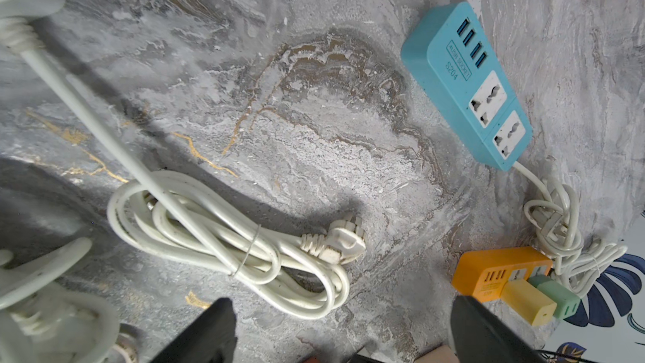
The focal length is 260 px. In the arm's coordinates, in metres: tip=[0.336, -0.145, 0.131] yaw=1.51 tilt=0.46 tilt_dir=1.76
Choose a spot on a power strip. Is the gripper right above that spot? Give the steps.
Power strip: pixel (449, 55)
Spot straight below the gripper: (277, 186)
Gap right in the picture ≈ 0.125 m
Gap up in the picture ≈ 0.087 m
Picture right, in the arm's axes = (cos(yaw), sin(yaw)) = (cos(1.51), sin(1.51)) = (0.061, 0.998)
Picture up, in the arm's axes = (-sin(yaw), cos(yaw)) = (-0.998, 0.061)
Move = gap right × picture right + gap up × picture up = 0.125 × (0.061, 0.998) + 0.087 × (-0.998, 0.061) = (-0.079, 0.130) m
Goal = tip + move = (0.336, -0.145) + (-0.079, 0.130) = (0.257, -0.015) m
Length of the move = √((-0.079)² + 0.130²) = 0.152 m
Lined up (within 0.02 m)? 0.152 ≥ 0.02, so no
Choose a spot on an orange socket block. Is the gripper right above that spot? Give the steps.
Orange socket block: pixel (487, 268)
Spot straight below the gripper: (277, 186)
Gap right in the picture ≈ 0.220 m
Gap up in the picture ≈ -0.125 m
Picture right, in the arm's axes = (cos(yaw), sin(yaw)) = (cos(1.51), sin(1.51)) = (0.061, 0.998)
Picture up, in the arm's axes = (-sin(yaw), cos(yaw)) = (-0.998, 0.061)
Move = gap right × picture right + gap up × picture up = 0.220 × (0.061, 0.998) + (-0.125) × (-0.998, 0.061) = (0.138, 0.212) m
Goal = tip + move = (0.336, -0.145) + (0.138, 0.212) = (0.474, 0.067) m
Length of the move = √(0.138² + 0.212²) = 0.253 m
Lined up (within 0.02 m)? 0.253 ≥ 0.02, so no
